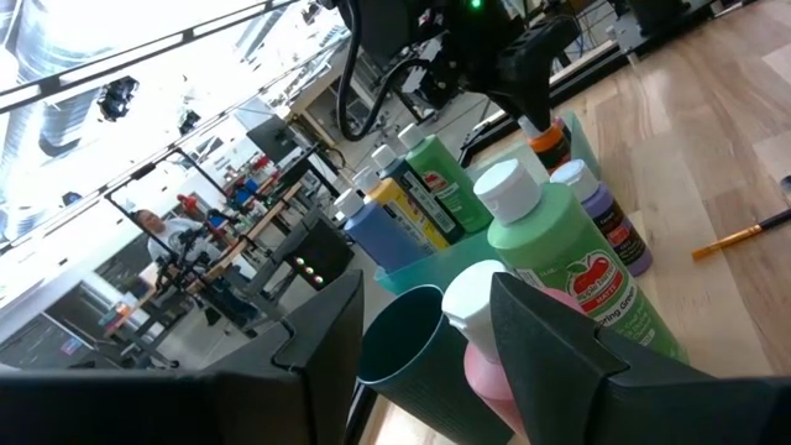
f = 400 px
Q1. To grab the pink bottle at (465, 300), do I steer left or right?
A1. right

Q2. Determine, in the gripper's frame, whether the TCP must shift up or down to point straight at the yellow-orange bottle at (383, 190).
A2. down

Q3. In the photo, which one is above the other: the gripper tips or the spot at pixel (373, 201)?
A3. the spot at pixel (373, 201)

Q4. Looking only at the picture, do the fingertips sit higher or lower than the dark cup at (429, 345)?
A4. higher

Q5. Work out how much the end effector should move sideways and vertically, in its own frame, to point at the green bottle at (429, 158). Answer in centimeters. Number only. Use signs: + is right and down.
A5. (3, 4)

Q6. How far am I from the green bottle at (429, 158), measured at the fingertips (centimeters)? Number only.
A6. 40

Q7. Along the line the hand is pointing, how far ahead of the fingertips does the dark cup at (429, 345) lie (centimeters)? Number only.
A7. 10

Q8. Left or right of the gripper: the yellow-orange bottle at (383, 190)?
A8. left

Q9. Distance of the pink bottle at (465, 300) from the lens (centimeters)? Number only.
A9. 13

